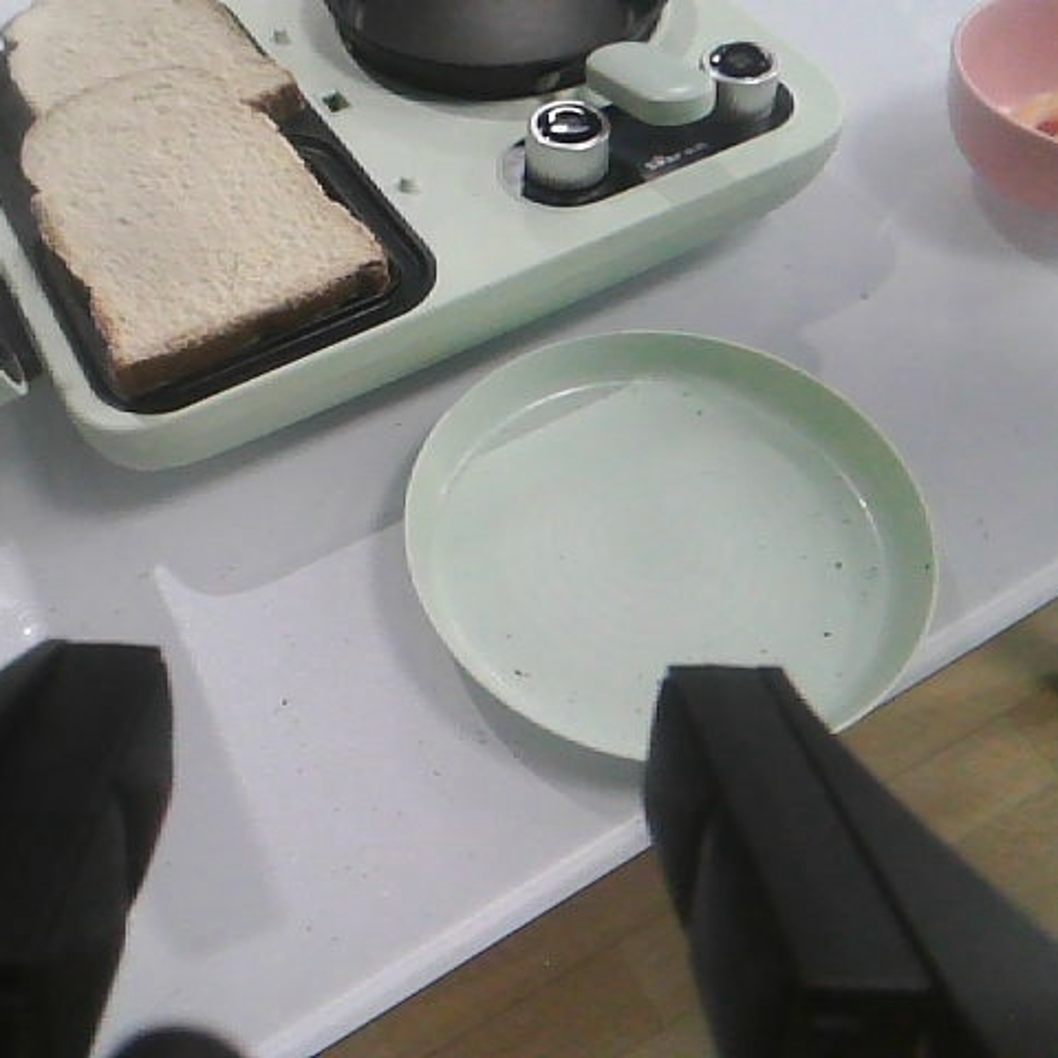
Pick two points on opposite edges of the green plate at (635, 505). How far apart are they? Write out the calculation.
Physical size: about 18.4 cm
Opposite edges: (413, 577), (923, 502)
Size in the image = sqrt((923 - 413)^2 + (577 - 502)^2) = 515 px
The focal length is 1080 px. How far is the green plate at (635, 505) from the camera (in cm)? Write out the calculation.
Depth = focal length * physical size / size in the image = 1080 * 18.4 / 515 = 38.6 cm
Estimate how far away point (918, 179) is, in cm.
52.3
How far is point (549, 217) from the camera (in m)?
0.427
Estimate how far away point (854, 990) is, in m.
0.071
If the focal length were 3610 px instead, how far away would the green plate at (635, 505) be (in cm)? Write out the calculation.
Depth = focal length * physical size / size in the image = 3610 * 18.4 / 515 = 129.0 cm
